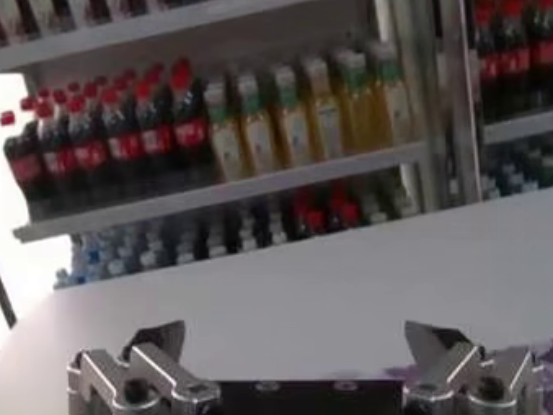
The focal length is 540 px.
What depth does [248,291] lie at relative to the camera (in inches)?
21.08

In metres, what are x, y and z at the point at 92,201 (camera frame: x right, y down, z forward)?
(-0.396, -0.012, 1.145)

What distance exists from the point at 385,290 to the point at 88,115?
82.0 cm

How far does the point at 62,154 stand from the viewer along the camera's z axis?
110.1 centimetres

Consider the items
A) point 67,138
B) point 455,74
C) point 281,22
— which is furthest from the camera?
point 281,22

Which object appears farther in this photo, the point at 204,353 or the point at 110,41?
the point at 110,41

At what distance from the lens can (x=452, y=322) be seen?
0.43 meters

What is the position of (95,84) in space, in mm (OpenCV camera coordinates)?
(-419, -284, 1229)

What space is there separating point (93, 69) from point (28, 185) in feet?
1.33

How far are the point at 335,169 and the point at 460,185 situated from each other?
0.25 metres

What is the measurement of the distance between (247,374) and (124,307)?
19.2 centimetres

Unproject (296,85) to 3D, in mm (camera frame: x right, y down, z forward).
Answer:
(40, -250, 1109)

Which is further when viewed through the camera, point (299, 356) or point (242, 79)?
point (242, 79)

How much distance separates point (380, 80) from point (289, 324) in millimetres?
759

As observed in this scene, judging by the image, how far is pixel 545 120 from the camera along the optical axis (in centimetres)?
111.5

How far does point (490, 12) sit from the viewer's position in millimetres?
1093

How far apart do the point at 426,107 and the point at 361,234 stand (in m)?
0.58

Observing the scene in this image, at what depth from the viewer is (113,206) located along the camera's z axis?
112.7cm

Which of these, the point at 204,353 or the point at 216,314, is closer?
the point at 204,353

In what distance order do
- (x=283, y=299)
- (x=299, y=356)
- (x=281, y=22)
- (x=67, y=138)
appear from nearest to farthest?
(x=299, y=356) → (x=283, y=299) → (x=67, y=138) → (x=281, y=22)

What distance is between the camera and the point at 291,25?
137.4 cm

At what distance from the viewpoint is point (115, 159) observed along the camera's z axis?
1118mm

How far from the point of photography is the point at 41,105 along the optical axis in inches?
44.52
